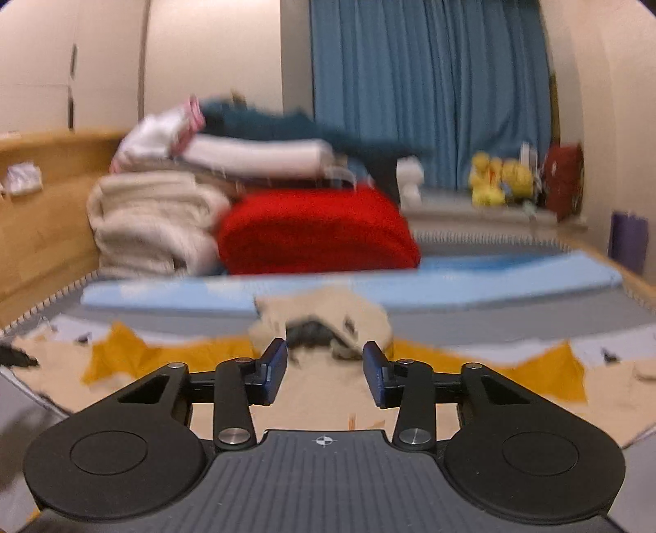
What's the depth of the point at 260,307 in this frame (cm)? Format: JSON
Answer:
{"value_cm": 72.0}
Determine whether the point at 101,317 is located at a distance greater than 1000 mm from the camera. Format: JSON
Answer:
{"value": false}
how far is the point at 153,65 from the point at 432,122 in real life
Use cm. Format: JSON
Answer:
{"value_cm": 171.0}
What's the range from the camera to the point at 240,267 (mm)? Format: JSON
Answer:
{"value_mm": 899}
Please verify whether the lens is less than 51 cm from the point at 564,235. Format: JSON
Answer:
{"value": false}
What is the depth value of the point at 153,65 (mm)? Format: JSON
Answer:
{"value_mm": 1201}
